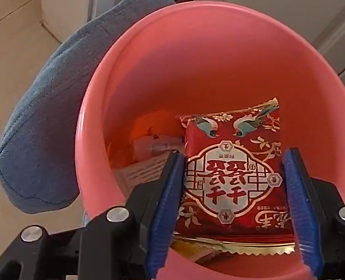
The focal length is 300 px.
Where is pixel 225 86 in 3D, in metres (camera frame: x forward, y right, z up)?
(0.311, 0.056, 0.056)

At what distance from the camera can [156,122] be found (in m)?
0.39

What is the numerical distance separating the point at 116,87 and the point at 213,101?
0.502 feet

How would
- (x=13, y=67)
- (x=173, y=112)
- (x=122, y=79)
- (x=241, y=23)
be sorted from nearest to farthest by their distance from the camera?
(x=122, y=79), (x=241, y=23), (x=173, y=112), (x=13, y=67)

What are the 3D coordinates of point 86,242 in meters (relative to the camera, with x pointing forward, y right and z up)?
(0.075, -0.024, -0.028)

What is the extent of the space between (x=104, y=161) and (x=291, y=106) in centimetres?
20.1

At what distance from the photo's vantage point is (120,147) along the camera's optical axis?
0.37m

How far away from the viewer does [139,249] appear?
7.8 centimetres

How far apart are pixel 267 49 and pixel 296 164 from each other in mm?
181

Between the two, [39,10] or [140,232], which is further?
[39,10]

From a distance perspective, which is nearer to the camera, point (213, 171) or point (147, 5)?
point (213, 171)

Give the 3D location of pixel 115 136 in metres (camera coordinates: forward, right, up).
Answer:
(0.342, -0.066, 0.003)

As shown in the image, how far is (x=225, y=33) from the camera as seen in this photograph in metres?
0.24

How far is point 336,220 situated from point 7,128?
20.2 cm

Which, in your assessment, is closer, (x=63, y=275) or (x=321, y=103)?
(x=63, y=275)

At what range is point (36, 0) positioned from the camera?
0.79 meters

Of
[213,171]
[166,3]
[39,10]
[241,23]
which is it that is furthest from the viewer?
[39,10]

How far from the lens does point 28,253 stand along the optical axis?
0.234 feet

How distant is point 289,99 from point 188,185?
197mm

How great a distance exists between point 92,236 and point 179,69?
230 millimetres

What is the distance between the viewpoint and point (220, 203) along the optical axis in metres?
0.11

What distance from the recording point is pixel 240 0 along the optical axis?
62.6cm

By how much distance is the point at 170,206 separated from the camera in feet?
0.32
